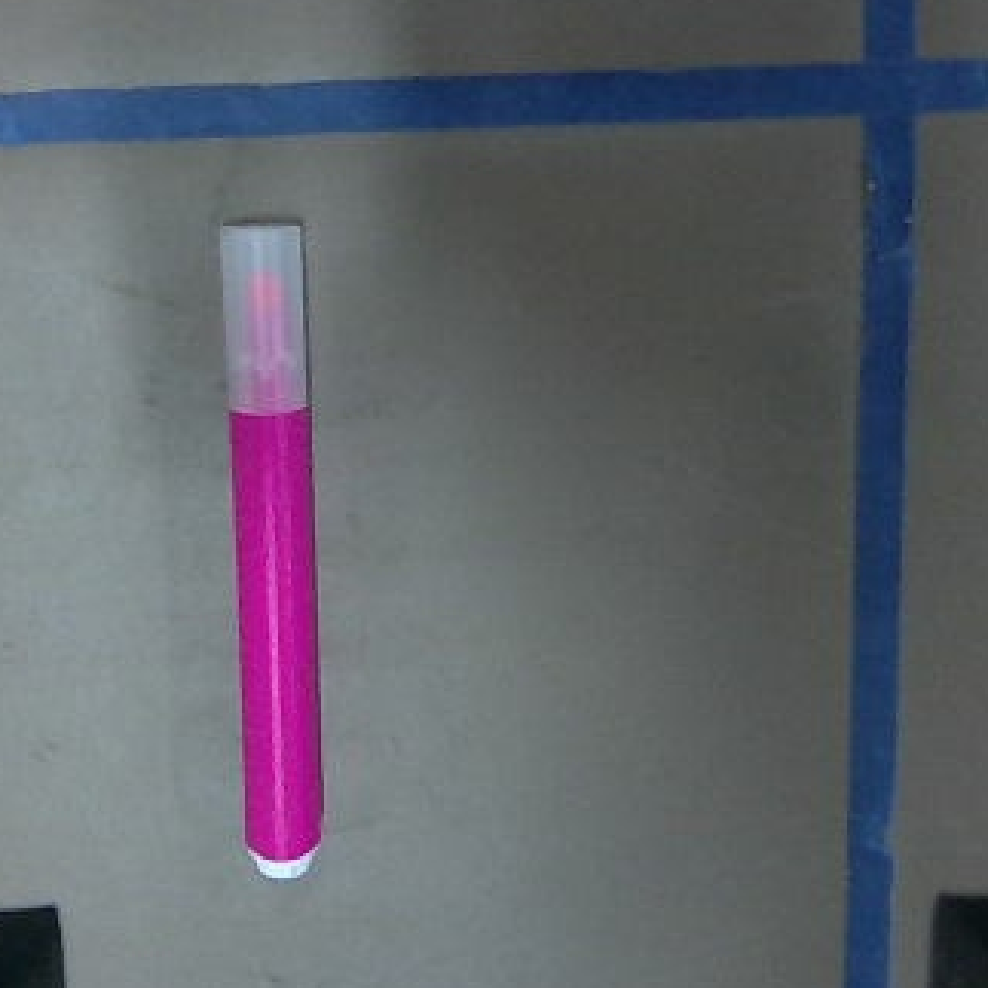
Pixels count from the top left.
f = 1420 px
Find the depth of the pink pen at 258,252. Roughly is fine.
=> 27 cm
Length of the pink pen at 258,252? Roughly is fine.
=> 13 cm
